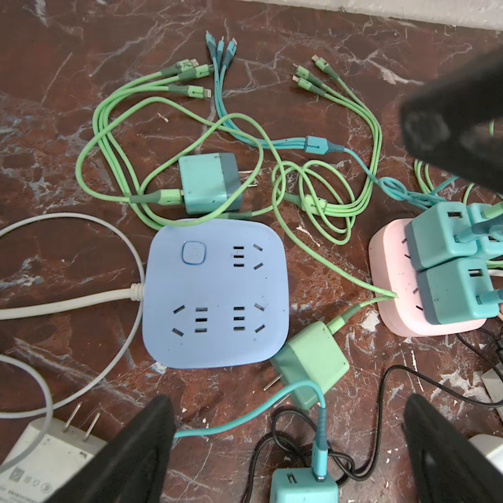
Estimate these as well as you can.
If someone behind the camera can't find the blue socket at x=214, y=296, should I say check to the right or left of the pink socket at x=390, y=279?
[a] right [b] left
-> b
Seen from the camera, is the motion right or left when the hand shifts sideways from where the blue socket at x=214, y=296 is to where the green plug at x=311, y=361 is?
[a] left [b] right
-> b
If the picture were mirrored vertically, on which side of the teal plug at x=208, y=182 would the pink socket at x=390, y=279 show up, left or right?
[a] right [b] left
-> a
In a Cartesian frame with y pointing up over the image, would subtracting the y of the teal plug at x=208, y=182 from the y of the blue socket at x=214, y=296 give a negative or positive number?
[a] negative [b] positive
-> a
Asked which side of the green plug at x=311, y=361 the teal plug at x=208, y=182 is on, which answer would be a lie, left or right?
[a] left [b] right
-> b
